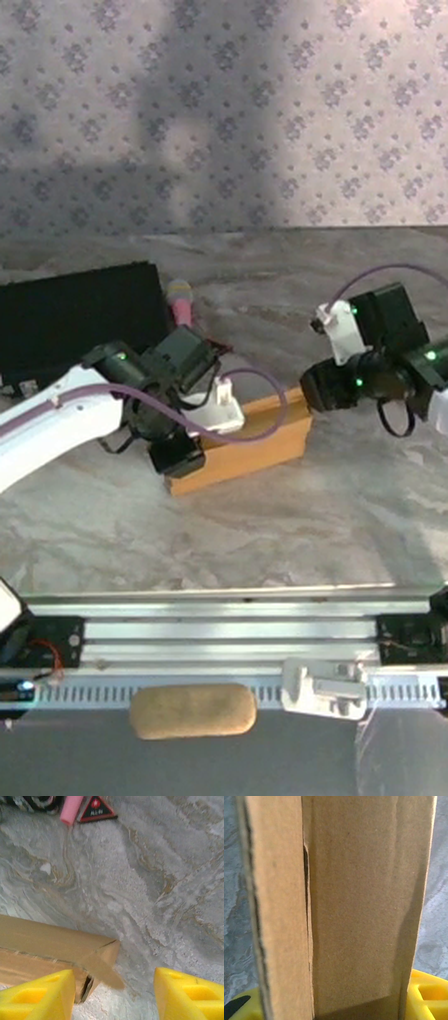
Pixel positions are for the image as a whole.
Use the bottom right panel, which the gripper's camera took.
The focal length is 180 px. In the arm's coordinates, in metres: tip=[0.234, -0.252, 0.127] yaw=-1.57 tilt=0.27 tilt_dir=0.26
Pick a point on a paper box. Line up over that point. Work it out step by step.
Paper box: at (361, 912)
Spot straight below the gripper: (356, 977)
Error right in the image ≈ 0.004 m
Error up in the image ≈ 0.039 m
Image right, in the arm's axes = (cos(yaw), sin(yaw)) = (cos(-1.57), sin(-1.57)) = (0.001, -1.000)
Image up, in the arm's axes = (-sin(yaw), cos(yaw)) = (1.000, 0.001)
Move = error right × image right + error up × image up = 0.004 × (0.001, -1.000) + 0.039 × (1.000, 0.001) = (0.039, -0.004) m
Goal = tip + move = (0.234, -0.252) + (0.039, -0.004) = (0.273, -0.256) m
Distance to move = √(0.039² + (-0.004)²) = 0.039 m
Lined up before the move (within 0.02 m)? 0.039 ≥ 0.02, so no
